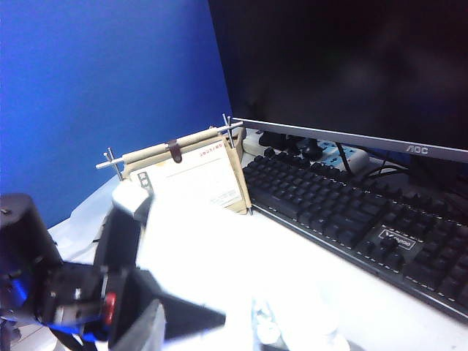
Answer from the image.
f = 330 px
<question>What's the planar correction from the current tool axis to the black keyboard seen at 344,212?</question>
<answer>6.1 inches to the right and 8.5 inches down</answer>
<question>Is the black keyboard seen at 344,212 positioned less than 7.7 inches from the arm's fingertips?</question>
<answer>No</answer>
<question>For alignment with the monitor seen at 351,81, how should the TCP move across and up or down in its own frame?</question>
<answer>5.6 inches to the right and 1.5 inches down</answer>
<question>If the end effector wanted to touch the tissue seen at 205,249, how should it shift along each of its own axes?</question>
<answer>0.8 inches to the left, 4.6 inches down and 5.6 inches forward</answer>
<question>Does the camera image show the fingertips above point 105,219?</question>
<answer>No</answer>
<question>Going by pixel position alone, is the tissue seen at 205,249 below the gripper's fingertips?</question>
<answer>No</answer>
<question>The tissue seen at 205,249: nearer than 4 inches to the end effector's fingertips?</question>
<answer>No</answer>
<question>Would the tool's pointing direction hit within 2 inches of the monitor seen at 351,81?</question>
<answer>No</answer>
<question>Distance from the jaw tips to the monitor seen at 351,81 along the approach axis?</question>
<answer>14.0 inches</answer>
